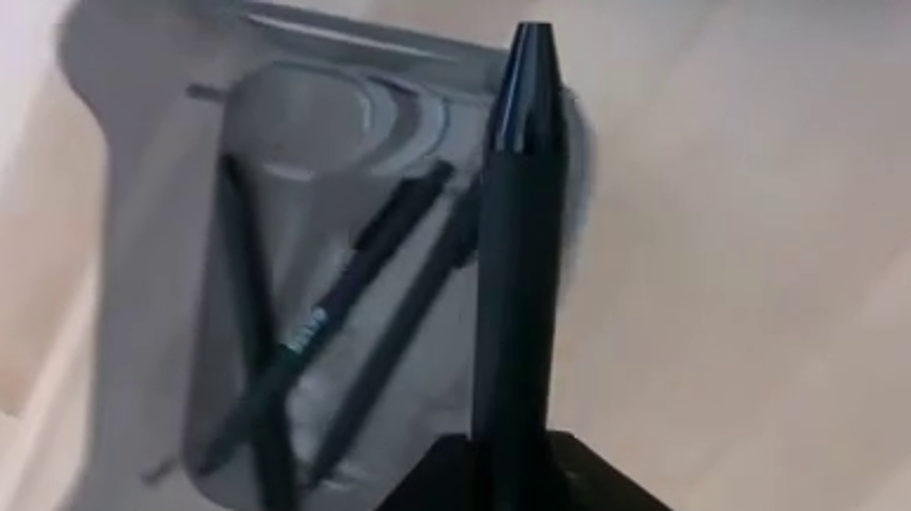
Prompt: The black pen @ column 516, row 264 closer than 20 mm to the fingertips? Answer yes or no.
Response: no

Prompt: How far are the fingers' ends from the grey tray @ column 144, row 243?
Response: 18.5 cm

